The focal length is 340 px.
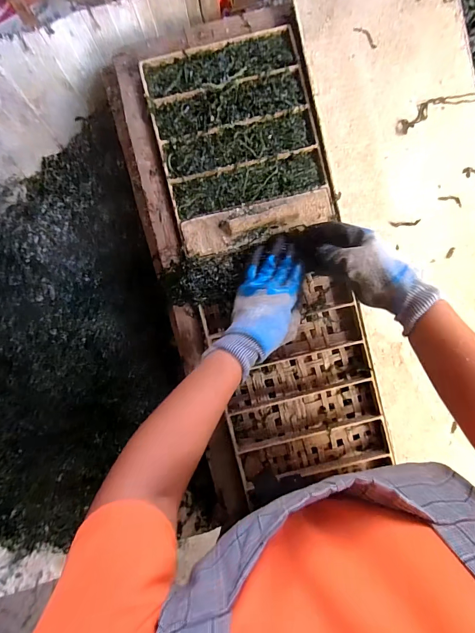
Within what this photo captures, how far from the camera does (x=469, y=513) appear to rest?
0.22 meters

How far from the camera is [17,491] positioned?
0.57 metres

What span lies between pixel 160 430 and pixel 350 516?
7.47 inches

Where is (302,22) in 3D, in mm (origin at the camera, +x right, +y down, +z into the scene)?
(93, -419, 485)

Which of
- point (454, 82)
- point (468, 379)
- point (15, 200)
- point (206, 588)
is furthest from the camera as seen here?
point (15, 200)

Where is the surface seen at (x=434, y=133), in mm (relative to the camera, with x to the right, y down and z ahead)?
(289, -267, 493)

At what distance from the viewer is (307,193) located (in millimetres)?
503

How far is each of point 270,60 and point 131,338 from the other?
0.48 metres

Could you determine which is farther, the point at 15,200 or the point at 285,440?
the point at 15,200

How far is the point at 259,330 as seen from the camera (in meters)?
0.43

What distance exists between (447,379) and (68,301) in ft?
1.96

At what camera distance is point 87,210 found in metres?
0.67

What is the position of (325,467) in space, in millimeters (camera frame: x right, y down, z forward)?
(141, 240, 539)

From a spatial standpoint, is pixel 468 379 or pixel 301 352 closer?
pixel 468 379

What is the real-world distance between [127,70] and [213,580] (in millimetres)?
644

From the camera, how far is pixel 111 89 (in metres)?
0.57

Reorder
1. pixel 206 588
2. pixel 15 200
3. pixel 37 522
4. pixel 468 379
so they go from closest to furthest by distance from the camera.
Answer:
pixel 206 588 → pixel 468 379 → pixel 37 522 → pixel 15 200

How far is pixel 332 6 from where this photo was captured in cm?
48.4

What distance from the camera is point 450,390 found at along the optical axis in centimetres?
35.2

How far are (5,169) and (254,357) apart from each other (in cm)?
67.8

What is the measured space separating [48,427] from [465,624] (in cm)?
54.5

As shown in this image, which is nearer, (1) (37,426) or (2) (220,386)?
(2) (220,386)

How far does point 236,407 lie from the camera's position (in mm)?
524
